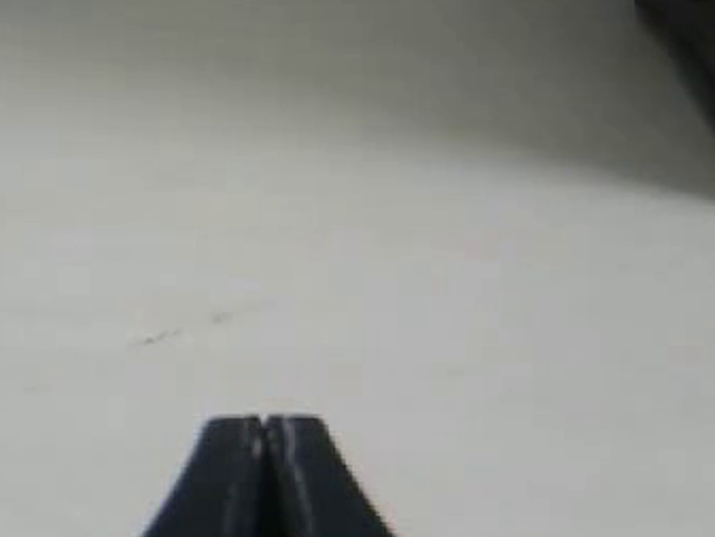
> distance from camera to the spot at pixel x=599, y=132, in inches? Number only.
21.1
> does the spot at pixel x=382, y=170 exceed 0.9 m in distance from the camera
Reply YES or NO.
NO
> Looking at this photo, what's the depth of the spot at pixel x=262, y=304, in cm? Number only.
39.4
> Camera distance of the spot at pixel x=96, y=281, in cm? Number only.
39.1
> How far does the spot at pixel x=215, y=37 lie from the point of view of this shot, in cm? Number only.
56.4
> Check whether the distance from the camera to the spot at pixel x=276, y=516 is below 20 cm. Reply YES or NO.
YES
